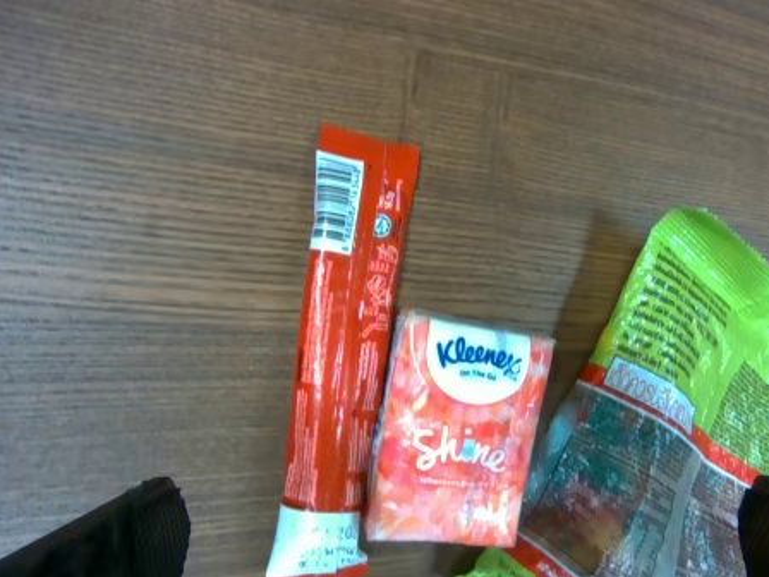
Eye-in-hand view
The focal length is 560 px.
How far away from the viewer does the red stick sachet @ (x=342, y=344) sit? Roughly is fine. Answer in a sentence. -> From the lens, the red stick sachet @ (x=342, y=344) is about 7 inches away.
Do I correct left or right to get aligned with the green snack bag @ (x=690, y=428)? Answer in a sentence. -> Relative to the end effector, the green snack bag @ (x=690, y=428) falls on the right.
Right or left: which way to slide the gripper toward the red stick sachet @ (x=342, y=344)? Answer in a sentence. -> With the gripper as reference, the red stick sachet @ (x=342, y=344) sits to the left.
Along the line the hand is pointing, how far ahead of the fingertips does the Kleenex tissue pack @ (x=464, y=428) lie? Roughly is fine. Answer in a sentence. -> The approach depth from the fingertips to the Kleenex tissue pack @ (x=464, y=428) is about 3 inches.
How far must you still advance to be level with the green snack bag @ (x=690, y=428)? Roughly is fine. Answer in a sentence. -> Measured along the approach axis, the fingertips are short of the green snack bag @ (x=690, y=428) by 4 inches.
